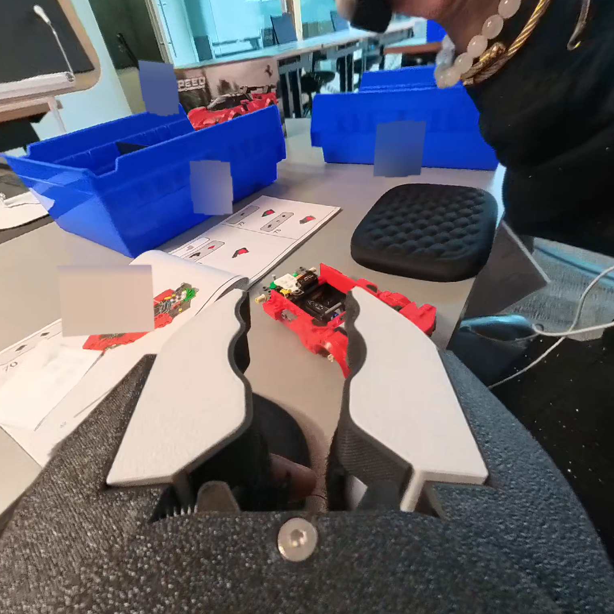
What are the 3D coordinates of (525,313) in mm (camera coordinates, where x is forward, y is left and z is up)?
(1222, -808, -30)

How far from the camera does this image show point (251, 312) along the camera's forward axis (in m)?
0.270

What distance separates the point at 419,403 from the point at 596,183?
28.5 cm

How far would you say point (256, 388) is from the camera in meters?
0.210

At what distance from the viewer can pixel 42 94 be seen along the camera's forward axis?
496mm

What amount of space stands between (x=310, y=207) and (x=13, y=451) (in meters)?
0.367

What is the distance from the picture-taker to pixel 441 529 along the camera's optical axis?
5.0 centimetres

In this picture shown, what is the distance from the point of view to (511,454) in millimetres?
66

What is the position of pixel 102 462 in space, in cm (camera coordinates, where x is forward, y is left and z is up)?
(6.3, 4.1, -3.1)

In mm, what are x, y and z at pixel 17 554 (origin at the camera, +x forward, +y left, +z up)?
(50, 46, -40)

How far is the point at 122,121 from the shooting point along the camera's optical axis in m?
0.488

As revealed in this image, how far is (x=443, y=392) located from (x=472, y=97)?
0.283m

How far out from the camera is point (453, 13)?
224 mm

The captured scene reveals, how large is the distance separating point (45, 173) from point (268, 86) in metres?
0.499

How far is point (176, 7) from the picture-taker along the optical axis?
4.602m

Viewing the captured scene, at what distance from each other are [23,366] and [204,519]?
27.5cm

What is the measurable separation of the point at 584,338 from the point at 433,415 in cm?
21.6

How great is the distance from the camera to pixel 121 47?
429.2 centimetres
